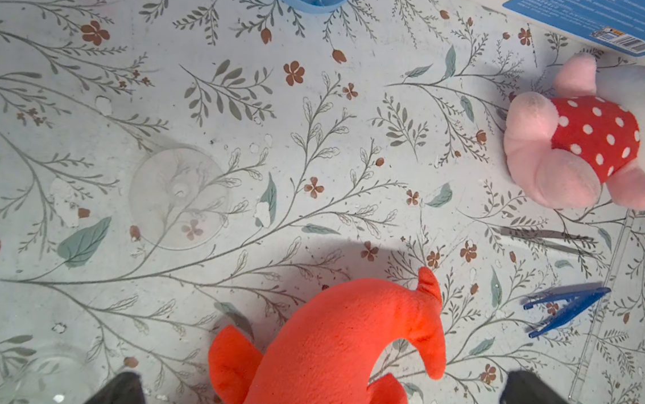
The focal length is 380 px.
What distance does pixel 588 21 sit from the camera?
330 mm

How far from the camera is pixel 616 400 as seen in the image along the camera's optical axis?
0.380 metres

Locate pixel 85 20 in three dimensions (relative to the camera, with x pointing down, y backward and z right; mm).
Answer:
(-105, -233, -146)

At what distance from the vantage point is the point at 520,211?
1.135 feet

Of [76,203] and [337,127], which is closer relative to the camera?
[76,203]

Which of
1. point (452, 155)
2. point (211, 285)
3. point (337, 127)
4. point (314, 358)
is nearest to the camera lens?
point (314, 358)

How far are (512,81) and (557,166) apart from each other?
105 mm

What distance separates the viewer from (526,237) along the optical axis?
34.7 cm

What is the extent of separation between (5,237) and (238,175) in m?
0.131

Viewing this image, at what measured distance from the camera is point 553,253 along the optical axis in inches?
14.09

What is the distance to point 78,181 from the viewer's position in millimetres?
231

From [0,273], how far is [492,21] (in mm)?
406

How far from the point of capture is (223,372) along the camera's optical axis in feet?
0.772

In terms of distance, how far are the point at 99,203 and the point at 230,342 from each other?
11.1 cm

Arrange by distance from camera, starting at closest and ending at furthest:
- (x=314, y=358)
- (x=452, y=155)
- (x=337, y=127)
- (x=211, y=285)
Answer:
(x=314, y=358) → (x=211, y=285) → (x=337, y=127) → (x=452, y=155)

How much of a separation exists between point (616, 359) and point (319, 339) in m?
0.339

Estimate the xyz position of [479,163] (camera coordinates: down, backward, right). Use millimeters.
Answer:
(-32, -331, 137)

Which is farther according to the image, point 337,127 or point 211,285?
point 337,127

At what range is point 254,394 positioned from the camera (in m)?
0.218

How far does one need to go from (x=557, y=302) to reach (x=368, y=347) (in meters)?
0.226

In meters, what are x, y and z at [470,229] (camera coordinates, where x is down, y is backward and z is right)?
(0.021, -0.326, 0.126)

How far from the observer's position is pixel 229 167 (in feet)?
0.854

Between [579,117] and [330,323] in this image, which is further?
[579,117]
